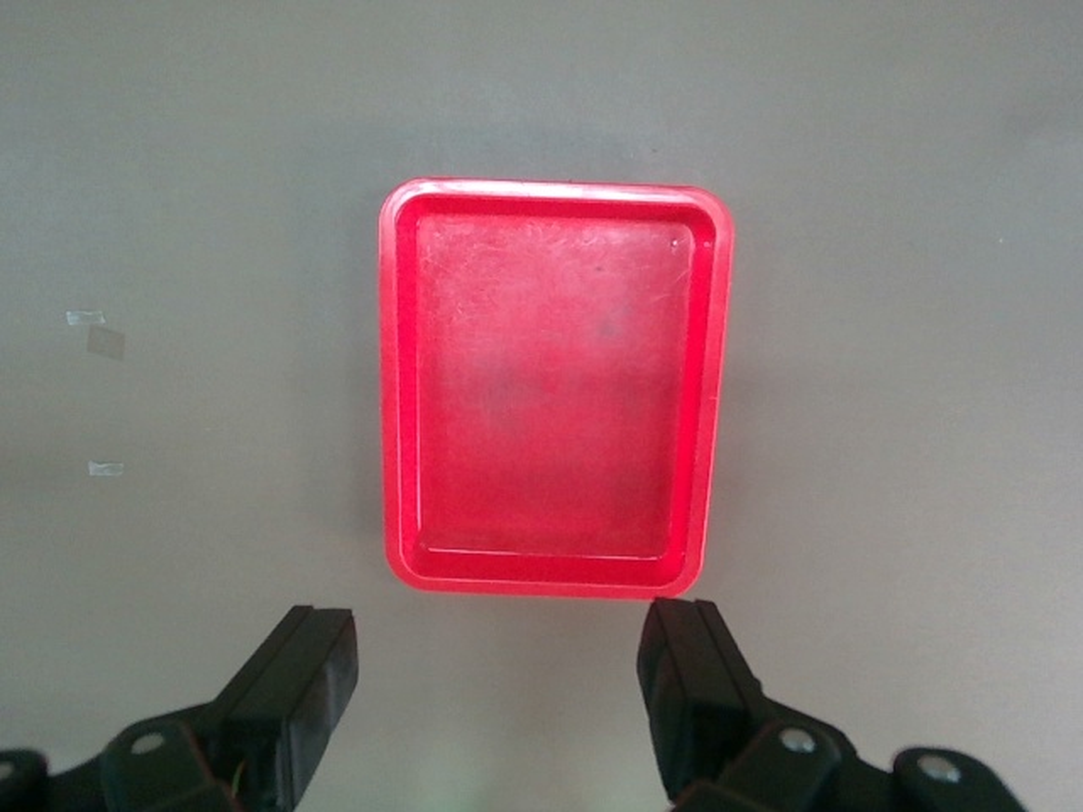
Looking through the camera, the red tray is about 53 centimeters away.
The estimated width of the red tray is 27 centimeters.
